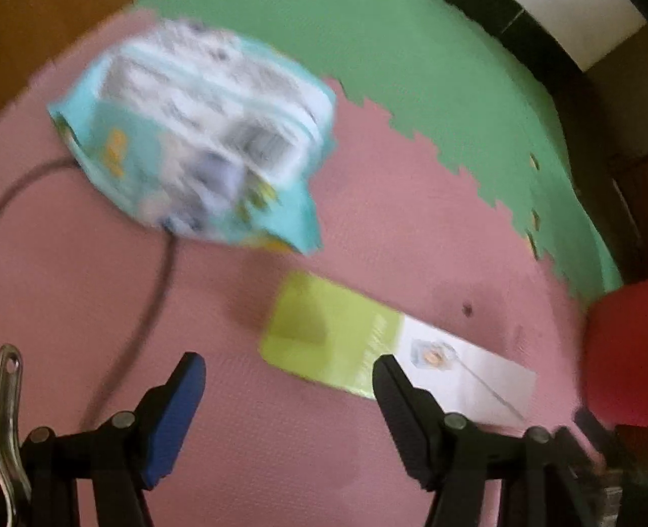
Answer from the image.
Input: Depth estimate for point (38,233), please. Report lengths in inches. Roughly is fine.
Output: 6 inches
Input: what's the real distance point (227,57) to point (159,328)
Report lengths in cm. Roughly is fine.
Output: 19 centimetres
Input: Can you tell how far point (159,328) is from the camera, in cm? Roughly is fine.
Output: 17 centimetres
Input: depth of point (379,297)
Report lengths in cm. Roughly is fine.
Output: 23 centimetres
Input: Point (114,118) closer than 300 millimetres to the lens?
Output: yes
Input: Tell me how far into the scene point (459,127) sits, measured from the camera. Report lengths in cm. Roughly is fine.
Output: 32 centimetres
